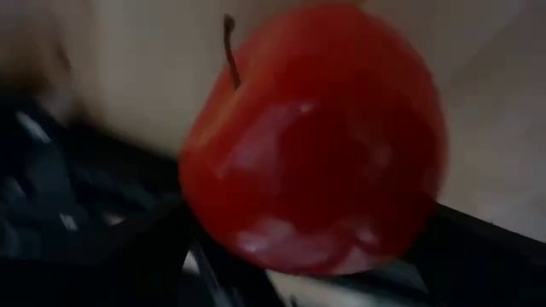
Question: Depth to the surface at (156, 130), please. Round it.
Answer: 0.15 m

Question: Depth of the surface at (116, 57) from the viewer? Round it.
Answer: 0.12 m

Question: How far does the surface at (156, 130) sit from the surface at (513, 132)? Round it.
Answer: 0.18 m

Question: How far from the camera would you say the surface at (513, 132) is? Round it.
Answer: 0.13 m

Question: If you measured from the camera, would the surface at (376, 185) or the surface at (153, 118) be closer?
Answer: The surface at (376, 185)

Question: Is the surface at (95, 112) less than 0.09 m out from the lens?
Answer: No

